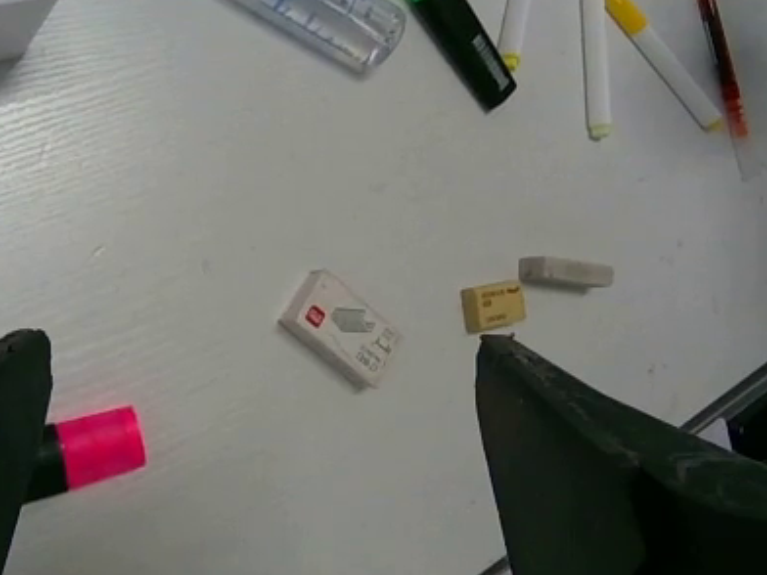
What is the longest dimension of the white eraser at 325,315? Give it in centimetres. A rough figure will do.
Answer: About 6 centimetres
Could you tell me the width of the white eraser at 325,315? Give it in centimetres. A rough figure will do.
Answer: About 3 centimetres
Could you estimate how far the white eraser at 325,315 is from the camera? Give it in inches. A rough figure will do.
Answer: About 14 inches
